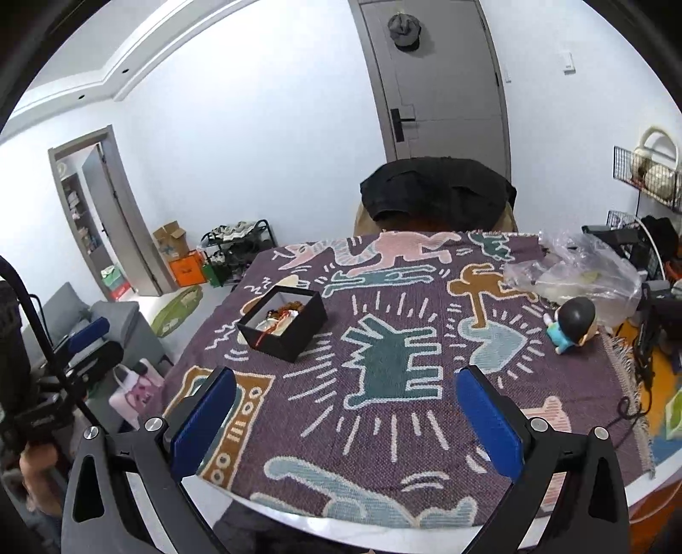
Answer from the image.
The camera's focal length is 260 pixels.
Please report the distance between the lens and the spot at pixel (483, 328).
37 centimeters

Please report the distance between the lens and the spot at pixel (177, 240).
223 centimeters

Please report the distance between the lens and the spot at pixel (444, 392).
30 centimeters

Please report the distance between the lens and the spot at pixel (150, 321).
213 centimeters

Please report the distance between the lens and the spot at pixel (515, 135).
119 centimeters

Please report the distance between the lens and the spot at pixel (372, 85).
130 centimeters

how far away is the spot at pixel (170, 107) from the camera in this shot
147 centimeters

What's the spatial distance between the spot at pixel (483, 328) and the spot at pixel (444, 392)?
13 centimeters

